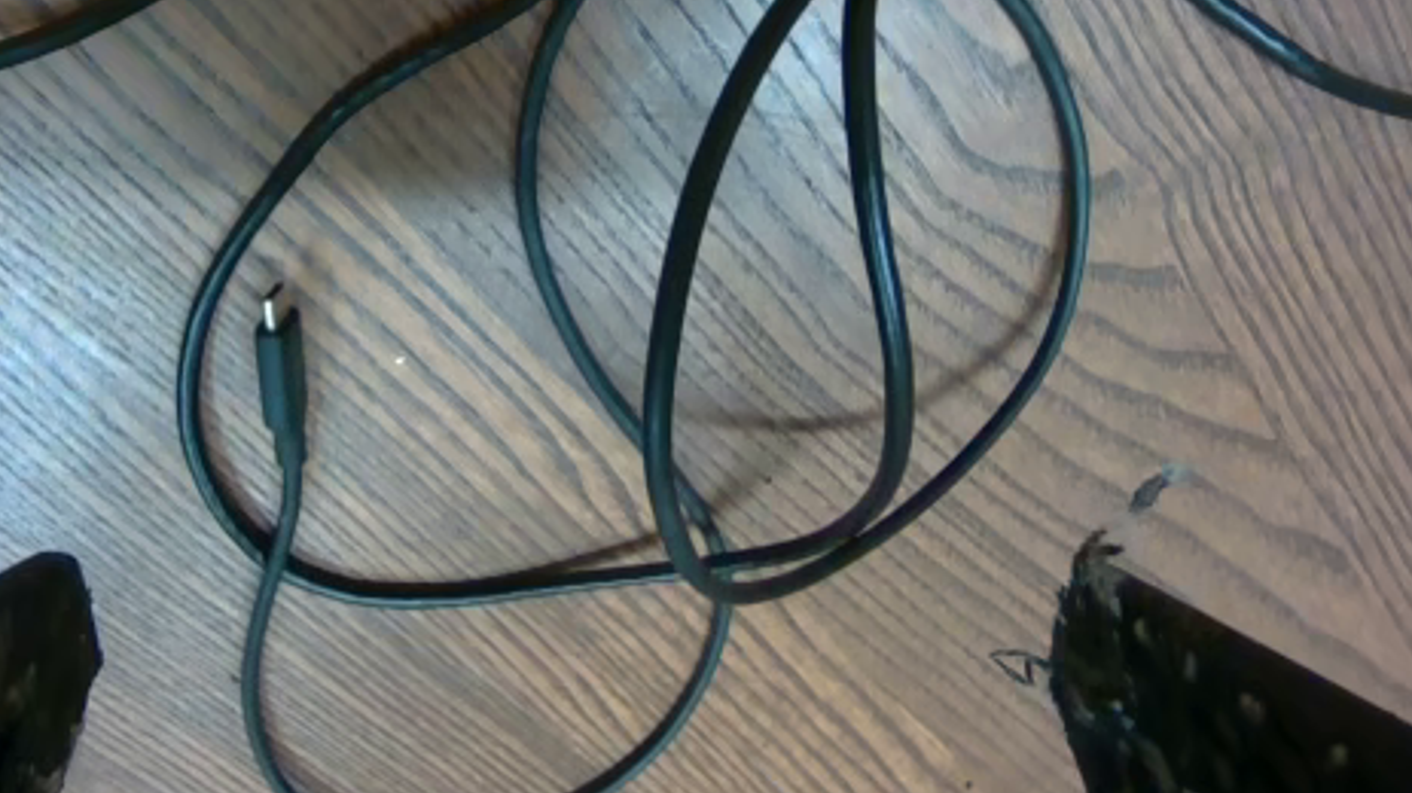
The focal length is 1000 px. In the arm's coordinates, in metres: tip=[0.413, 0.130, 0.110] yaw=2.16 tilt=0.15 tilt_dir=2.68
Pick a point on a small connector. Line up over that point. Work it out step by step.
Small connector: at (282, 337)
Going straight down, the gripper lands at: (504, 213)
Offset right in the image ≈ -0.046 m
Offset up in the image ≈ -0.024 m
Image right, in the arm's axes = (cos(yaw), sin(yaw)) = (cos(2.16), sin(2.16)) = (-0.556, 0.831)
Image up, in the arm's axes = (-sin(yaw), cos(yaw)) = (-0.831, -0.556)
Move = offset right × image right + offset up × image up = -0.046 × (-0.556, 0.831) + (-0.024) × (-0.831, -0.556) = (0.046, -0.025) m
Target = tip + move = (0.413, 0.130) + (0.046, -0.025) = (0.459, 0.105) m
Length of the move = √(0.046² + (-0.025)²) = 0.052 m
Lined up to begin with (within 0.02 m)? 0.052 ≥ 0.02, so no
